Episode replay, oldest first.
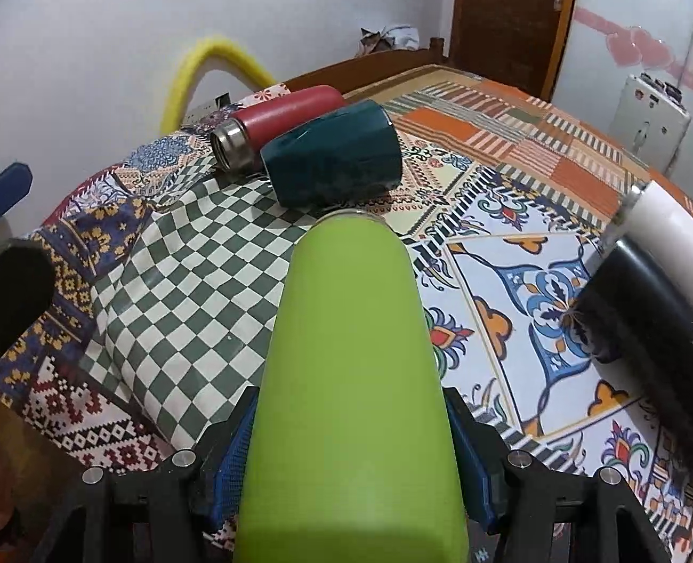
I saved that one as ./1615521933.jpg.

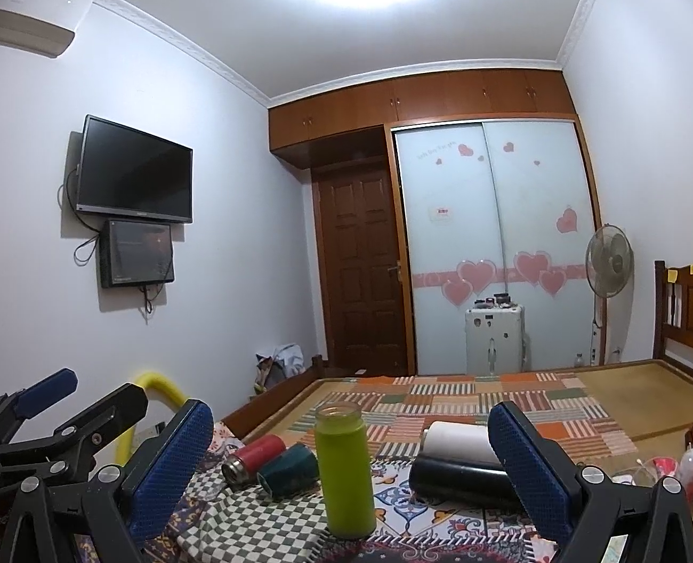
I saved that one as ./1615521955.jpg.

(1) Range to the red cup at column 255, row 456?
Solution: 49.3 cm.
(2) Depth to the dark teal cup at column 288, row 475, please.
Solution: 43.6 cm.
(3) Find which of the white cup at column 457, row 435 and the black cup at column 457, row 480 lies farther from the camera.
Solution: The white cup.
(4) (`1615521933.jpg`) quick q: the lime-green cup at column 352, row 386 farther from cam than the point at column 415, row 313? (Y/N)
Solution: N.
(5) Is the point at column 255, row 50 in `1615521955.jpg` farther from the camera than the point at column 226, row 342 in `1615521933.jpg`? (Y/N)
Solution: Y.
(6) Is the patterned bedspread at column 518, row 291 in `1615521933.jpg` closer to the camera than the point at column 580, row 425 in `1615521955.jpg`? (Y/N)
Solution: Y.
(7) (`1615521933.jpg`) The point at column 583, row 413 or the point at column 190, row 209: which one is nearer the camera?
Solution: The point at column 583, row 413.
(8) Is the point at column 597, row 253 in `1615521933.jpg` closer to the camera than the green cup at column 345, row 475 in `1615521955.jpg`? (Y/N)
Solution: Y.
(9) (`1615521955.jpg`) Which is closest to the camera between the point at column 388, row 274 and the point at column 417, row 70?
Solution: The point at column 417, row 70.
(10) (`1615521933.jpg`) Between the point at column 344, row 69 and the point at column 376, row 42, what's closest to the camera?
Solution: The point at column 344, row 69.
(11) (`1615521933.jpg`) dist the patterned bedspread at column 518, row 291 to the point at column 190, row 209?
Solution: 25.2 cm.
